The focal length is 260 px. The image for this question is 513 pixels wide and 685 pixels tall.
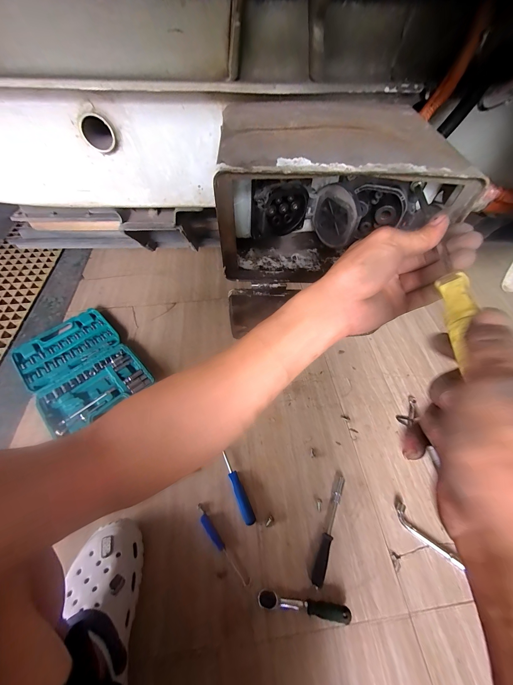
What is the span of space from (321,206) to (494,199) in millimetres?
354

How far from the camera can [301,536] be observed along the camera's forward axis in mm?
492

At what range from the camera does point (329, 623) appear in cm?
42.2

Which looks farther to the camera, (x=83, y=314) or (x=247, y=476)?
(x=83, y=314)

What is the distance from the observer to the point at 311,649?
40.4 centimetres

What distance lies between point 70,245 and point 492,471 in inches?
31.46

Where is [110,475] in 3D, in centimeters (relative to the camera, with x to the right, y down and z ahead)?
(-11.2, 10.2, 19.6)

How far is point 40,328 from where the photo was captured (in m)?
0.783

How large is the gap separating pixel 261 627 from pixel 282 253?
600mm

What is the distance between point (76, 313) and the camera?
0.800 m

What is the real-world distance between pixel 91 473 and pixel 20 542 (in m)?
0.050

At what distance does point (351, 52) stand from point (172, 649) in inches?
34.99

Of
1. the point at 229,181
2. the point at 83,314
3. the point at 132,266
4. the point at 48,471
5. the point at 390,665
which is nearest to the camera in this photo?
the point at 48,471

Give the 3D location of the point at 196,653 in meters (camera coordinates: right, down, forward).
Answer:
(-0.095, 0.494, 0.407)

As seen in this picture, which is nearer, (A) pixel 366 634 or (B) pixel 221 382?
(B) pixel 221 382

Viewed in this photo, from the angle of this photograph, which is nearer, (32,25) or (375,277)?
(375,277)

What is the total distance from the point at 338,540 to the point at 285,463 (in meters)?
0.163

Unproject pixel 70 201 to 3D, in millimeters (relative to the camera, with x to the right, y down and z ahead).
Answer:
(-300, -227, 412)

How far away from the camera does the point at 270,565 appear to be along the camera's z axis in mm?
470

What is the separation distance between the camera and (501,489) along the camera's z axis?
4.43 inches

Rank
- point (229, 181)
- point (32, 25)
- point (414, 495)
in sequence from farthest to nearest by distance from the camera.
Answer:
1. point (414, 495)
2. point (32, 25)
3. point (229, 181)

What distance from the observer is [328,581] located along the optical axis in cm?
45.2

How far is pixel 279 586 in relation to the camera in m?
0.453
